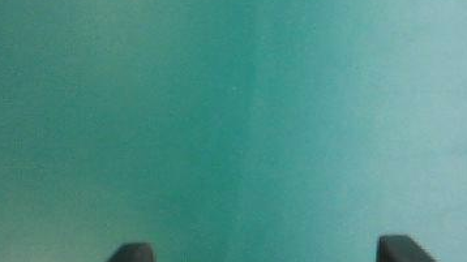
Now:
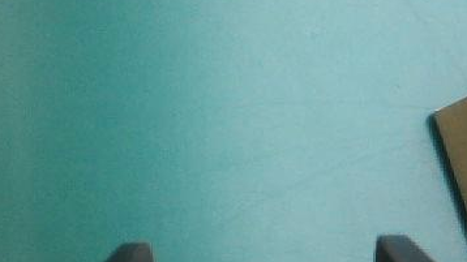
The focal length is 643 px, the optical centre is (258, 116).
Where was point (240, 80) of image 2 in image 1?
out of view
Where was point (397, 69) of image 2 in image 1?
out of view
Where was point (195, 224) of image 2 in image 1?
[418, 205]
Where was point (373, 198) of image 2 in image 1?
out of view
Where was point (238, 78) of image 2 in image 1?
out of view
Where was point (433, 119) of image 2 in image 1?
out of view
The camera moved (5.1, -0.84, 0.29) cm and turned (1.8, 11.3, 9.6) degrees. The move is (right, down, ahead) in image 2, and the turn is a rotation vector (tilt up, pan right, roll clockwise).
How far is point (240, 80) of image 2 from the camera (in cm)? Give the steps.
Match in image 1: out of view, so can't triangulate
Estimated depth ≈ 32.6 cm
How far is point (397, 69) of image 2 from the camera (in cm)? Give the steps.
Match in image 1: out of view, so can't triangulate
Estimated depth ≈ 33.5 cm
